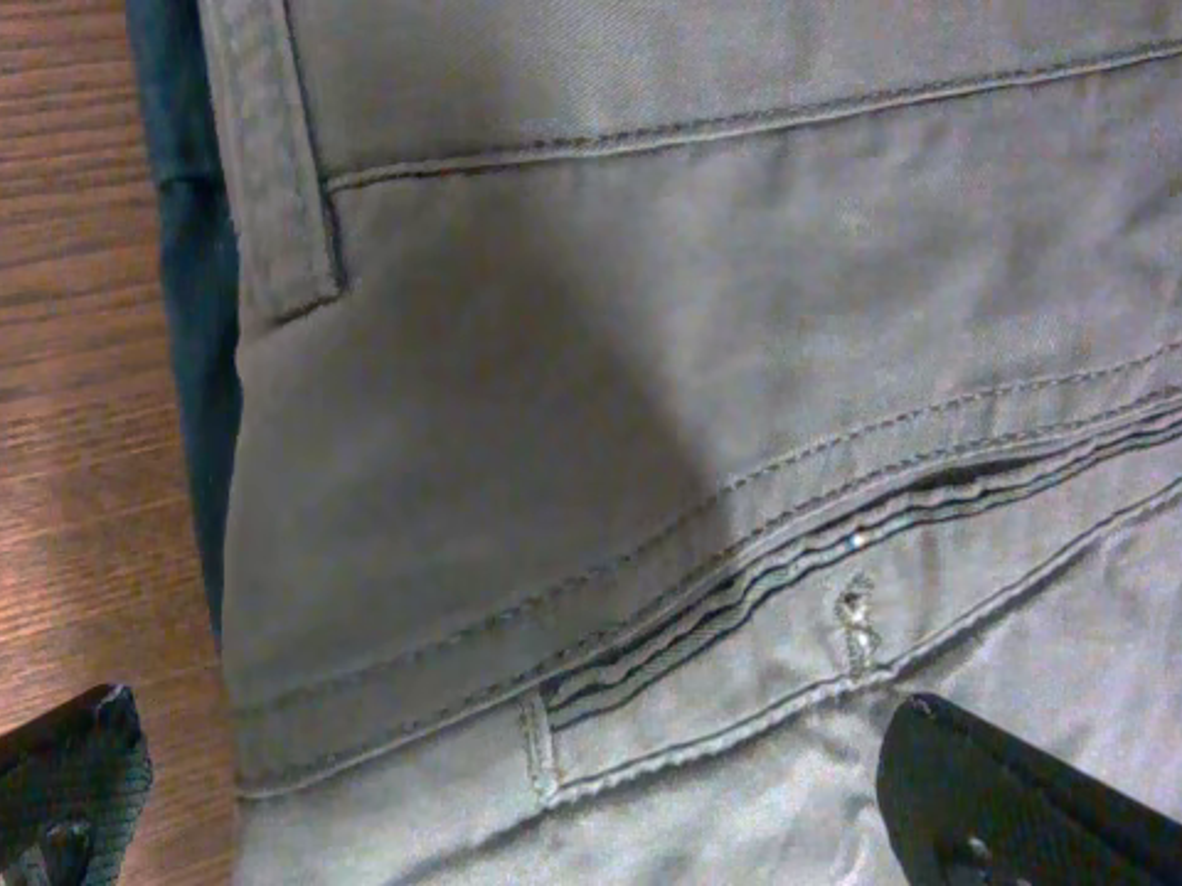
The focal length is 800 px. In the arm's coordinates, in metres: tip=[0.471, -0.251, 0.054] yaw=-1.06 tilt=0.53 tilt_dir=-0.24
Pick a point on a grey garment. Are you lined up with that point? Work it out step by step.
Grey garment: pixel (774, 318)
Going straight down, the gripper lands at: (505, 727)
Error right in the image ≈ 0.041 m
Error up in the image ≈ 0.051 m
Image right, in the arm's axes = (cos(yaw), sin(yaw)) = (cos(-1.06), sin(-1.06)) = (0.489, -0.872)
Image up, in the arm's axes = (-sin(yaw), cos(yaw)) = (0.872, 0.489)
Move = error right × image right + error up × image up = 0.041 × (0.489, -0.872) + 0.051 × (0.872, 0.489) = (0.065, -0.011) m
New position = tip + move = (0.471, -0.251) + (0.065, -0.011) = (0.536, -0.262) m
Distance to move = √(0.065² + (-0.011)²) = 0.066 m
Lined up (within 0.02 m)? 0.066 ≥ 0.02, so no
